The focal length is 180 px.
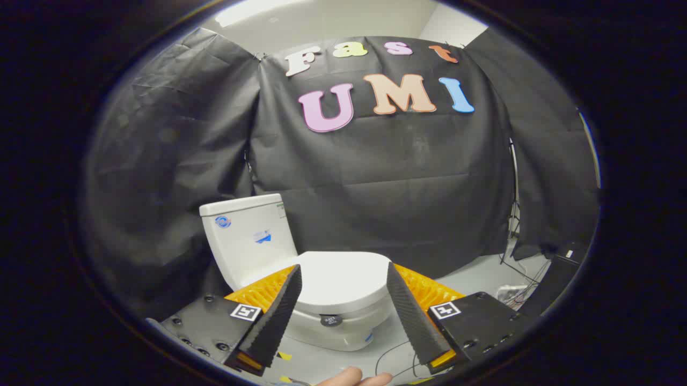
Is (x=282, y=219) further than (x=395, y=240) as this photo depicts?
No

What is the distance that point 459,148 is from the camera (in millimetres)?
719

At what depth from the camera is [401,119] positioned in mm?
745

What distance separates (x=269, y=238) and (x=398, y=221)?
1.919 ft

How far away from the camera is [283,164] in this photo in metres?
0.881

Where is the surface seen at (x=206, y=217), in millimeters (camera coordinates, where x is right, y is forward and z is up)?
(-444, 418, -64)

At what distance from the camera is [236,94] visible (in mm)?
687

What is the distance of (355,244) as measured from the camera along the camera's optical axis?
0.874 metres

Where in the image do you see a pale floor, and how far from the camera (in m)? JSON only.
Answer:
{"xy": [477, 276], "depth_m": 0.739}

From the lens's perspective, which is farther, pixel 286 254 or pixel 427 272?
pixel 427 272

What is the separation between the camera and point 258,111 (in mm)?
838

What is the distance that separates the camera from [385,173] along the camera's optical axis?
0.800 metres

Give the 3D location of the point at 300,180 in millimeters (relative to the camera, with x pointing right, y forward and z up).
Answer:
(-244, 881, 114)

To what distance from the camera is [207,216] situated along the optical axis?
41.2 cm

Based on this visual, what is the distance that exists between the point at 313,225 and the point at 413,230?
508 mm

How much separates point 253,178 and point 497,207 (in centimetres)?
141.8

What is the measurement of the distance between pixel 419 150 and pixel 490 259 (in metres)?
1.028
